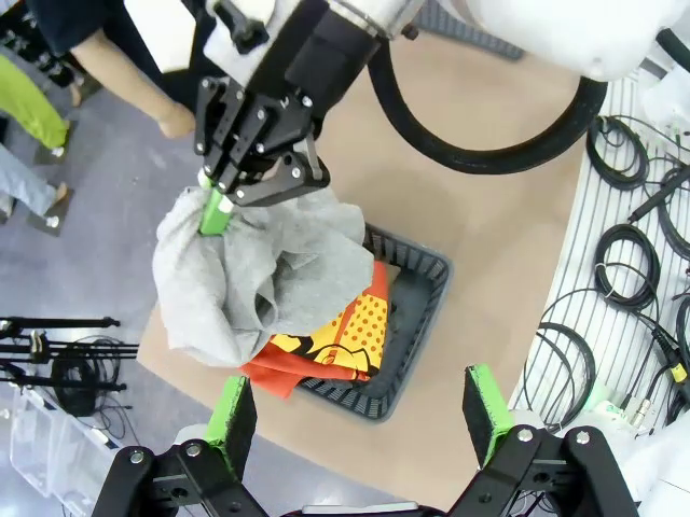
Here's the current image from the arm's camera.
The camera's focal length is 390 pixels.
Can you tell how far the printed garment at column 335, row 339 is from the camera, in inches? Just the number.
17.2

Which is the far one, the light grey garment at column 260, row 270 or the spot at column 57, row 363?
spot at column 57, row 363

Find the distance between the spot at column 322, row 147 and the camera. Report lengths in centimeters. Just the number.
64.5

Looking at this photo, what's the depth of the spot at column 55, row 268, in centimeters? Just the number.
169.0

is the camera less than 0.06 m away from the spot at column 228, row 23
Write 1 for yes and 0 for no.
0

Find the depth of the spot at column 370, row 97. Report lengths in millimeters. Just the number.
647

